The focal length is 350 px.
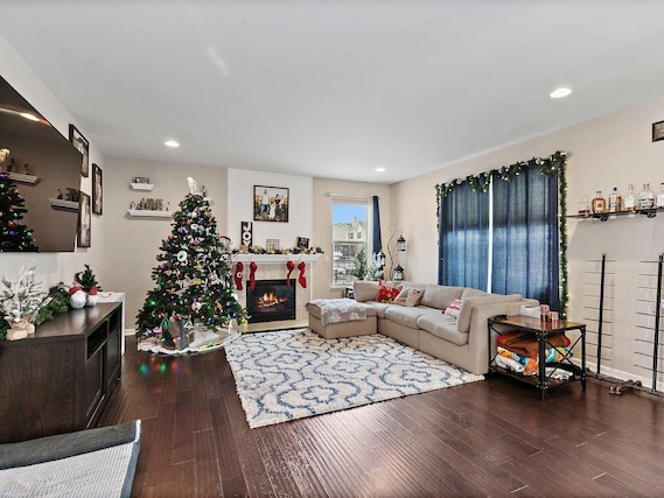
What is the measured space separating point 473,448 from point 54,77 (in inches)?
173

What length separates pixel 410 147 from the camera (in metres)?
4.85

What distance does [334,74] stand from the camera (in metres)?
2.86

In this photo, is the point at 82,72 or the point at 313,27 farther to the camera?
the point at 82,72

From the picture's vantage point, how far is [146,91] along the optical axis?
10.7 ft

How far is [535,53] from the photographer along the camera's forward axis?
2.49m

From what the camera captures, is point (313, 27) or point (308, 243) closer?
point (313, 27)

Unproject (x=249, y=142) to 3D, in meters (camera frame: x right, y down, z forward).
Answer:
(-1.09, -1.41, 4.72)

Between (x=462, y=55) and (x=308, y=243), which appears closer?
(x=462, y=55)

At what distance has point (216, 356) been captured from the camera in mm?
4467

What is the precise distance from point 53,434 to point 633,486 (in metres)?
3.42

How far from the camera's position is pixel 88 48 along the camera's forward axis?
2595 millimetres

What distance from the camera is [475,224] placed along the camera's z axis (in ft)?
17.2

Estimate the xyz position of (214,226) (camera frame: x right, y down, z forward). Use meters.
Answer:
(-1.61, -0.31, 4.90)

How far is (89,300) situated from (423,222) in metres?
5.13

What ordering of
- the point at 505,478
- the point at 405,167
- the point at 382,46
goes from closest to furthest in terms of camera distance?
the point at 505,478, the point at 382,46, the point at 405,167

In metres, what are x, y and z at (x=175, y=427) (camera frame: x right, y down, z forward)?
(-1.17, 1.34, 2.68)

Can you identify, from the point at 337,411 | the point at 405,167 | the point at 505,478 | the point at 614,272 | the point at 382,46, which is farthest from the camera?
the point at 405,167

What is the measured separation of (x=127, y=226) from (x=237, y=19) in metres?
4.43

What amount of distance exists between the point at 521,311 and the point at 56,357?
4138 mm

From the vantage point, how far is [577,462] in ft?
6.98

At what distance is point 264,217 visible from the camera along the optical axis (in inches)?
251

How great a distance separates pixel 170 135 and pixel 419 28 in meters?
3.43
